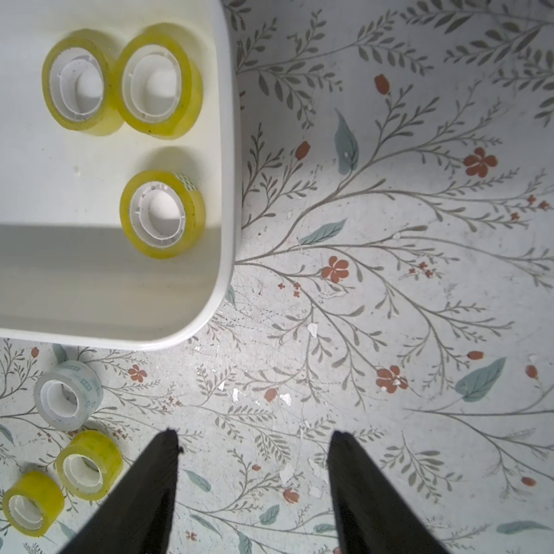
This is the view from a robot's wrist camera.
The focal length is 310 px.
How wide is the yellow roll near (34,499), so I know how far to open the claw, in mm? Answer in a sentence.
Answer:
Width-wise, the yellow roll near (34,499) comes in at 46 mm.
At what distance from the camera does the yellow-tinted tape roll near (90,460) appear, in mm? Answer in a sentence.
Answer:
The yellow-tinted tape roll near (90,460) sits 252 mm from the camera.
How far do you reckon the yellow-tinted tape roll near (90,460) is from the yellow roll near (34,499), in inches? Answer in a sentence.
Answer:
The 3D distance between the yellow-tinted tape roll near (90,460) and the yellow roll near (34,499) comes to 2.7 in.
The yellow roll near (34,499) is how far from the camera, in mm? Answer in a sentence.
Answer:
The depth of the yellow roll near (34,499) is 266 mm.
